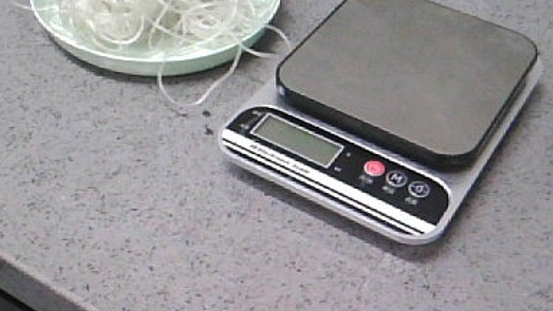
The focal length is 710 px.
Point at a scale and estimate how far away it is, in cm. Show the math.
Position in the image: (382, 117)
Endpoints: (288, 54), (490, 155)
Size in pixels = √((490 - 288)² + (155 - 54)²) = 226 px
Actual size ≈ 14.2 cm
Depth = focal length × actual size / size in pixels = 710 × 14.2 / 226 = 44.6 cm
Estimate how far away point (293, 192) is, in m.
0.430
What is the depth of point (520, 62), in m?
0.462
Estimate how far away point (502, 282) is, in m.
0.394
